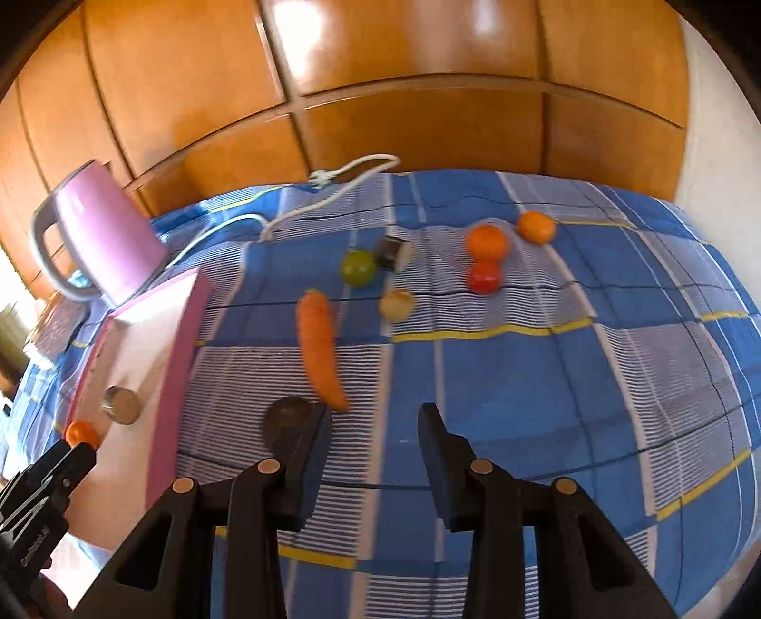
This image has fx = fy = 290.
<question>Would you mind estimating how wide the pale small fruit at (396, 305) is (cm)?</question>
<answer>2.7 cm</answer>
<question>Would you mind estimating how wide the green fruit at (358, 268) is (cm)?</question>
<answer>3.1 cm</answer>
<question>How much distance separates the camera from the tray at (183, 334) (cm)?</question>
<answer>22.9 cm</answer>
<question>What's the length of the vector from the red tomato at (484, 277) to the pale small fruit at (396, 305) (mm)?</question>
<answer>75 mm</answer>
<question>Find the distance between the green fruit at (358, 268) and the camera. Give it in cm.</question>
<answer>24.7 cm</answer>
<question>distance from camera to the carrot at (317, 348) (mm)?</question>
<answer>199 mm</answer>
